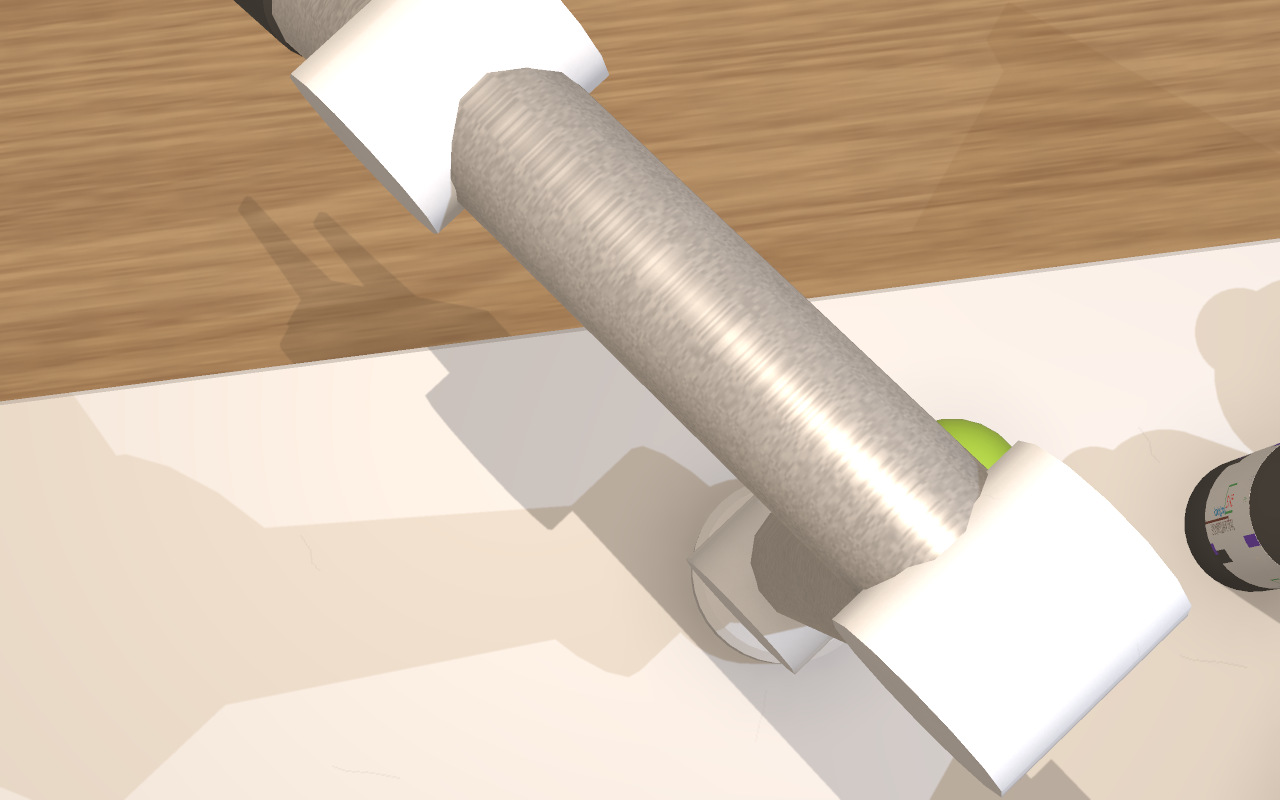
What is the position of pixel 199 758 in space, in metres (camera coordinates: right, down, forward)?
(-0.195, 0.159, 1.074)

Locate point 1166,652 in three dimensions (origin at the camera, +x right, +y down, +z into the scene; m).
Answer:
(0.235, 0.113, 1.081)

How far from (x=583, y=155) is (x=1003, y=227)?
1254 millimetres

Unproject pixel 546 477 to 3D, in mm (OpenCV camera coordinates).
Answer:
(-42, 35, 1089)

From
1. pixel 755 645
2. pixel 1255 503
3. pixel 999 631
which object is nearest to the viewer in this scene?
pixel 999 631

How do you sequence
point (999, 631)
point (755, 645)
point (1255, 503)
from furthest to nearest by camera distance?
1. point (755, 645)
2. point (1255, 503)
3. point (999, 631)

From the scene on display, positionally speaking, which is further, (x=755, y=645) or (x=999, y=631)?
(x=755, y=645)

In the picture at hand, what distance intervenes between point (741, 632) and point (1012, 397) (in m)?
0.167

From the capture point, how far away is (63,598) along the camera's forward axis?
1082mm

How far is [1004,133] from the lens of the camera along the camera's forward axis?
187.7cm

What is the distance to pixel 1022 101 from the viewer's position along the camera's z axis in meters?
1.880

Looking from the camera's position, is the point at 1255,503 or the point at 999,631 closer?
the point at 999,631

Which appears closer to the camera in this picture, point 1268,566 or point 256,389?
point 1268,566

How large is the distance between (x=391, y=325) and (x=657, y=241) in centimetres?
123.4

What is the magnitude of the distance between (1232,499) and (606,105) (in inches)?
37.67

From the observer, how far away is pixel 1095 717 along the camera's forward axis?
1.077 metres

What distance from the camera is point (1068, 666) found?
59.2 centimetres

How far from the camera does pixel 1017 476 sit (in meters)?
0.606

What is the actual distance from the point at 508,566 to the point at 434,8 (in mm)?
458

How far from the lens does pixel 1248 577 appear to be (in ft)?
3.383

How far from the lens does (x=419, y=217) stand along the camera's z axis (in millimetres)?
697

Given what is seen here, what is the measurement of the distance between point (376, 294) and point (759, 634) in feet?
3.196

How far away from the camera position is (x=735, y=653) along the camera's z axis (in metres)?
1.080
